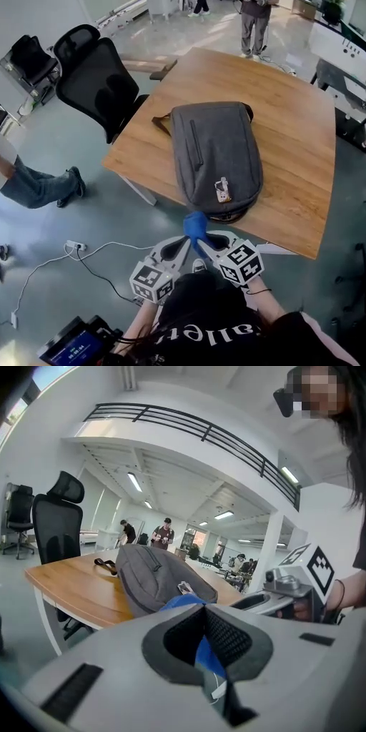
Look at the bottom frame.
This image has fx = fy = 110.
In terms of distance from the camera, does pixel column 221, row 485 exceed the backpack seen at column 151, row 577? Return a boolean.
true

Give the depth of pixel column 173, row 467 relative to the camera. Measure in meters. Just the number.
2.314

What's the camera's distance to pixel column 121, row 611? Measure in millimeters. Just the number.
259

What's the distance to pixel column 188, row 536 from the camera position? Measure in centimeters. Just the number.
508.1

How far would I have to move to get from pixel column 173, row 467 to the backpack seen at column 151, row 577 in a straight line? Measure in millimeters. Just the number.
2920

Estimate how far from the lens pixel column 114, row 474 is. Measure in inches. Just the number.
133.6

